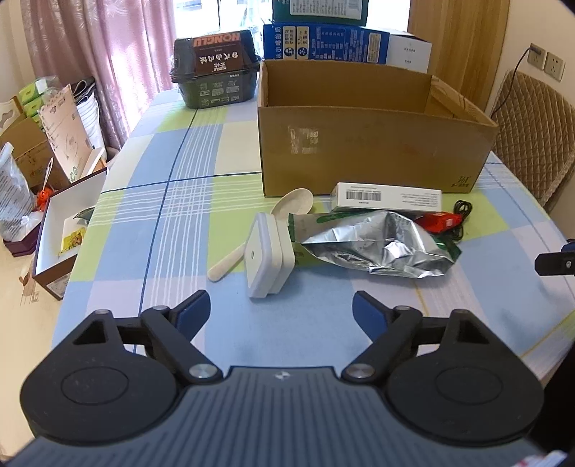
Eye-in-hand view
**Tell me the distance from the camera to the open cardboard box at [359, 151].**
0.297 m.

**how much deeper in the frame is the pale plastic spoon at [284, 212] than the white square gadget at [266, 257]**
0.108 m.

**Is the spot at pixel [215, 296] nearer to the point the photo was taken from than the desk at [180, 223]? (Y/N)**
Y.

**Which is nearest the camera out of the flat white carton at [388, 198] and the spot at pixel [177, 348]?**
The spot at pixel [177, 348].

